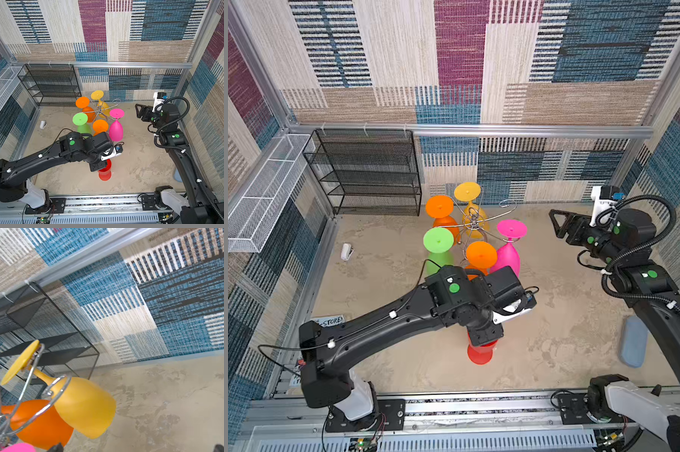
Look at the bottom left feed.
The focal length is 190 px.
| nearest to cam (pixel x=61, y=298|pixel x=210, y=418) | pixel x=210, y=418 |
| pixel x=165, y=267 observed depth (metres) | 0.458 |
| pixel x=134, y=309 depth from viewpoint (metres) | 0.578 |
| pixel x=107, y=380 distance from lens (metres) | 0.715 |
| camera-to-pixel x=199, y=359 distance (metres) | 0.538 |
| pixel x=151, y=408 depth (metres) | 0.518 |
